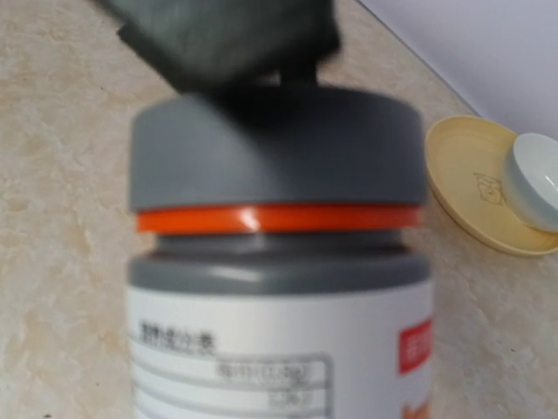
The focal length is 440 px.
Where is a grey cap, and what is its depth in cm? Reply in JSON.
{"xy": [256, 144], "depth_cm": 5.2}
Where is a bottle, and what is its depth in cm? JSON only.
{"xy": [280, 296], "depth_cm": 5.0}
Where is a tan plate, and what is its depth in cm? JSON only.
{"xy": [467, 147], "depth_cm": 51.7}
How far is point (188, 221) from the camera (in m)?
0.06
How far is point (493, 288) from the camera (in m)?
0.41
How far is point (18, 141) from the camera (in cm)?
39.9
